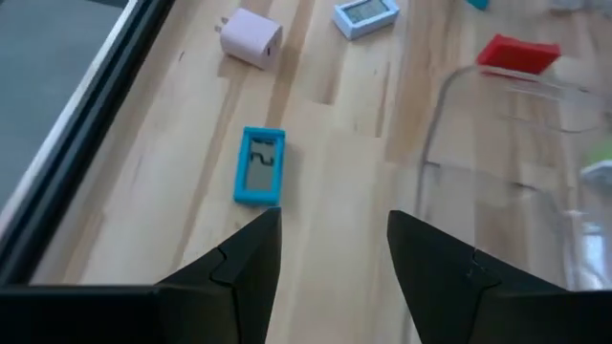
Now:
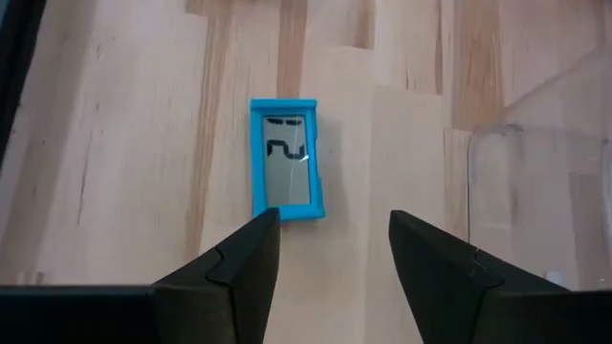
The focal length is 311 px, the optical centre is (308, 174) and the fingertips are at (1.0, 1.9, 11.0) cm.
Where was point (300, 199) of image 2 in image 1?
[265, 190]
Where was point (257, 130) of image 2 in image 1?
[245, 145]
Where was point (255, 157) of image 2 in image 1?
[241, 160]
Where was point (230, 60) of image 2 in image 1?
[239, 105]
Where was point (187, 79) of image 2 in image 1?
[211, 114]
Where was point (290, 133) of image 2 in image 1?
[266, 149]
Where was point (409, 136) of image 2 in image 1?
[351, 162]
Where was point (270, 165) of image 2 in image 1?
[250, 167]
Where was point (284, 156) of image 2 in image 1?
[260, 162]
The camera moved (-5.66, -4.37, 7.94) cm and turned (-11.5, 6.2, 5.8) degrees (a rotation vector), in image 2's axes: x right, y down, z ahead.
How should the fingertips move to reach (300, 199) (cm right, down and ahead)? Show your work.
Match in image 1: (265, 190)
Lens distortion: small
With the camera's turn undone = (265, 190) rotated by (11.5, -6.2, -5.8) degrees = (228, 133)
Shift in x = 228 - 300 = -72 px
Pixels from centre = 228 - 308 = -80 px
Depth = (focal length * move right - pixels from centre * move ahead) / shift = (311 * (-5.66) - (-80) * 7.94) / (-72) = (-1760.26 - (-635.2)) / (-72) = -1125.06 / (-72) = 15.6 cm
Right of the camera = (x - centre x) * depth / focal length = (300 - 308) * 15.6 / 311 = -0.4 cm
Down from the camera = (y - centre y) * depth / focal length = (199 - 174) * 15.6 / 311 = 1.3 cm
Offset = (right, down, depth) - fingertips = (-0.4, 1.3, 15.6) - (1.0, 1.9, 11.0) = (-1.4, -0.6, 4.6) cm
If I closed now, would that point be between the fingertips? no
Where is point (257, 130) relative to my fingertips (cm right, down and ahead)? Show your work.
Match in image 1: (245, 145)
Lens distortion: small
With the camera's turn undone = (245, 145) rotated by (11.5, -6.2, -5.8) degrees = (200, 87)
Shift in x = 200 - 257 = -57 px
Pixels from centre = 200 - 308 = -108 px
Depth = (focal length * move right - pixels from centre * move ahead) / shift = (311 * (-5.66) - (-108) * 7.94) / (-57) = (-1760.26 - (-857.52)) / (-57) = -902.74 / (-57) = 15.8 cm
Right of the camera = (x - centre x) * depth / focal length = (257 - 308) * 15.8 / 311 = -2.6 cm
Down from the camera = (y - centre y) * depth / focal length = (130 - 174) * 15.8 / 311 = -2.2 cm
Offset = (right, down, depth) - fingertips = (-2.6, -2.2, 15.8) - (1.0, 1.9, 11.0) = (-3.6, -4.1, 4.8) cm
If I closed now, would that point be between the fingertips? no
